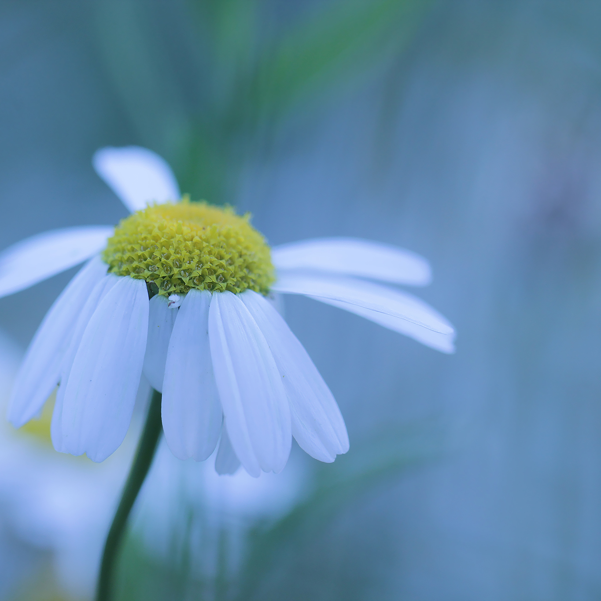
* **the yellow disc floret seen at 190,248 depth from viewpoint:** 5 cm
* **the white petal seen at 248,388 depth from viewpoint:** 4 cm
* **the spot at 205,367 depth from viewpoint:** 5 cm
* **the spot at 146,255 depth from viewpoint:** 5 cm
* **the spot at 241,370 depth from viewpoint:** 4 cm
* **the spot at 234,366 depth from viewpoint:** 4 cm
